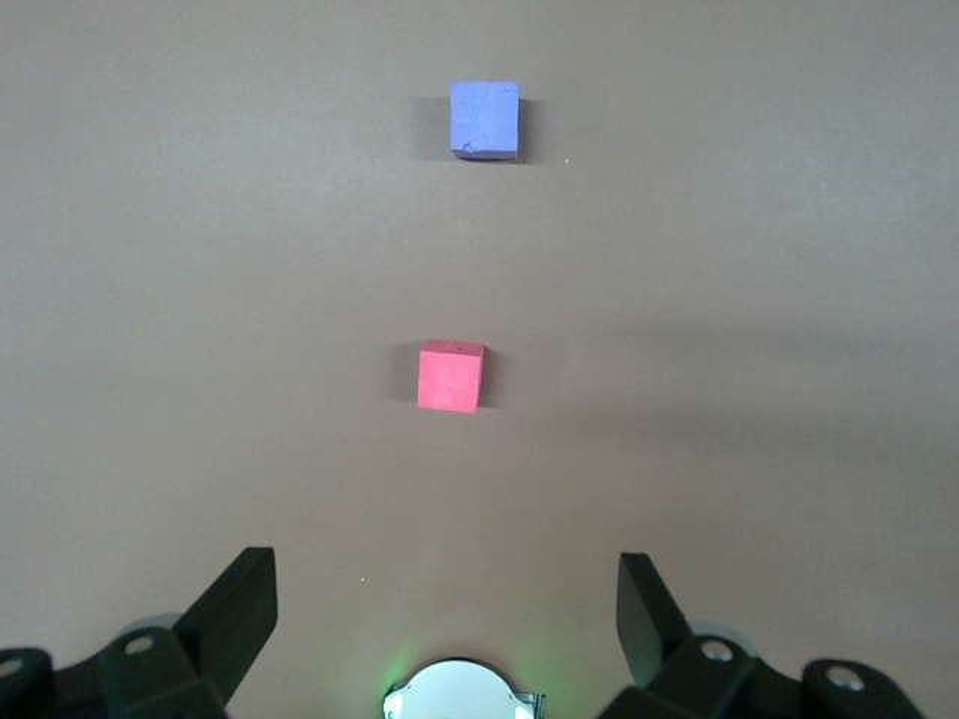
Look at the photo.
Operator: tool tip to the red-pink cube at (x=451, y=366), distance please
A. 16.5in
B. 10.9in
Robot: A
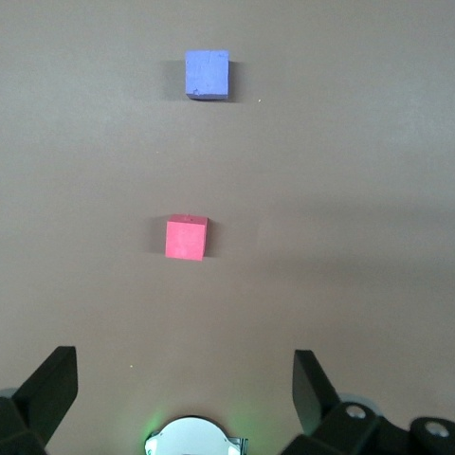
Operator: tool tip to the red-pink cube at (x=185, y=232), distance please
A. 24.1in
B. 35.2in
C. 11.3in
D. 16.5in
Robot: D
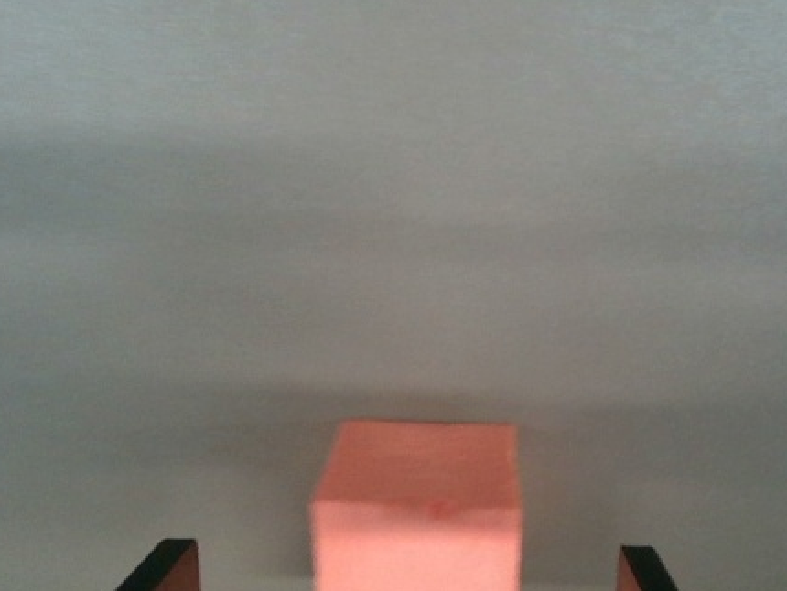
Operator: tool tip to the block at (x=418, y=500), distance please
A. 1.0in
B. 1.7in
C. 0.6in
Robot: B
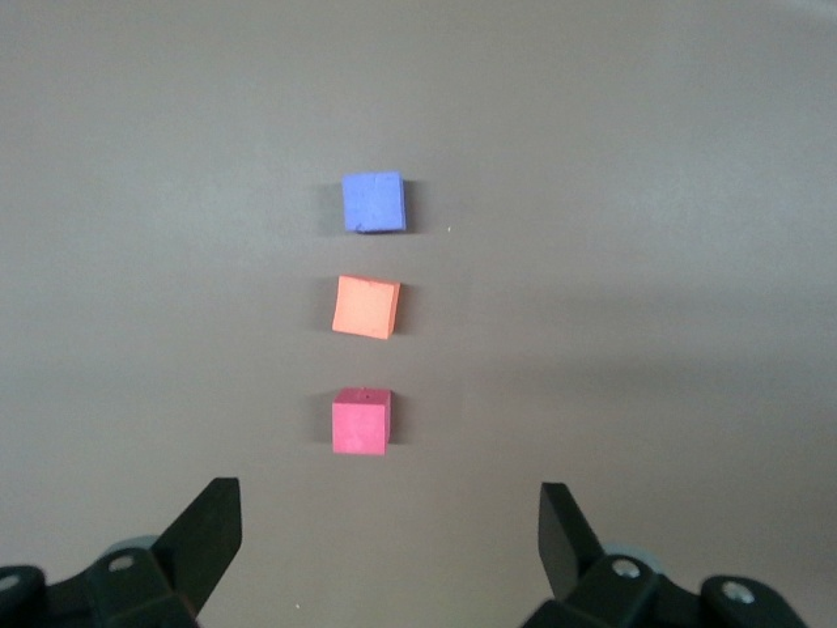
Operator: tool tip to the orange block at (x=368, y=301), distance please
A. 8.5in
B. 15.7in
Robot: B
